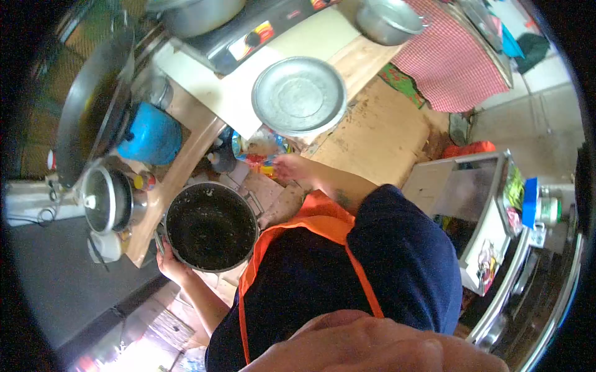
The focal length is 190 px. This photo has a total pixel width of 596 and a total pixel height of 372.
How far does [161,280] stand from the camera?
0.58 m

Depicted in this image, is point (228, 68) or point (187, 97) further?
point (187, 97)

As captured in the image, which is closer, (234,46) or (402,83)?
(234,46)

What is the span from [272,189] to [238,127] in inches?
25.09

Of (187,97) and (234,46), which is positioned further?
(187,97)

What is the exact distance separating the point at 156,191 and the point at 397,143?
4.714 feet

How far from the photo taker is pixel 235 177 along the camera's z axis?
113.2 cm

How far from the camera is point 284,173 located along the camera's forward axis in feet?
1.82

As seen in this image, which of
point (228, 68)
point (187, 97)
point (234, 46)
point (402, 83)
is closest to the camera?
point (234, 46)

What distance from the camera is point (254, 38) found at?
0.45 m

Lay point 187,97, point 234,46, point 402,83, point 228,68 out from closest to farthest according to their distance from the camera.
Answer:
point 234,46 < point 228,68 < point 187,97 < point 402,83

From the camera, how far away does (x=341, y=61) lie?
54.1cm

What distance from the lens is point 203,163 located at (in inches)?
35.24

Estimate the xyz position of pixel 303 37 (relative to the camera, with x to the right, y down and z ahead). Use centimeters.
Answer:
(1.6, -55.7, 53.0)

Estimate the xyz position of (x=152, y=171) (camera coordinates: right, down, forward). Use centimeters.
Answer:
(-59.8, -8.1, 61.3)

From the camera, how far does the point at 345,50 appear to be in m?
0.54

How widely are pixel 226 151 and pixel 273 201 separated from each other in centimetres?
40.2

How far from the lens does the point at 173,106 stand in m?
0.61

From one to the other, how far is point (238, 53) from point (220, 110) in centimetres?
19.5

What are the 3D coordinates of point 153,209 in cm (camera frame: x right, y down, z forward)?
(-61.1, 8.0, 63.1)

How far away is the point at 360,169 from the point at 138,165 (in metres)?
1.28

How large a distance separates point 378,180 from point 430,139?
1.872ft

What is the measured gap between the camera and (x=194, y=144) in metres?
0.64
